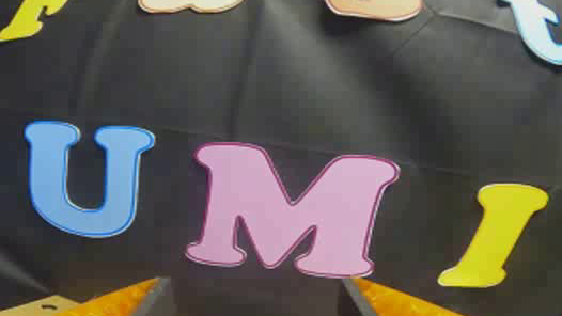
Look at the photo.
Measured from the camera, the point at 187,232 is 587 mm away.
The camera is separated from the point at 514,261 by 551 mm.
Along the camera's viewing axis, the point at 512,269 is 553 mm out.
The z-distance from the camera to the point at 60,168 is 586 mm.
From where the picture was taken, the point at 236,171 is about 574 mm away.
Relative to the camera, the point at 25,59 sits at a depth of 556 mm.
The distance from the camera to the point at 275,192 is 573 mm.
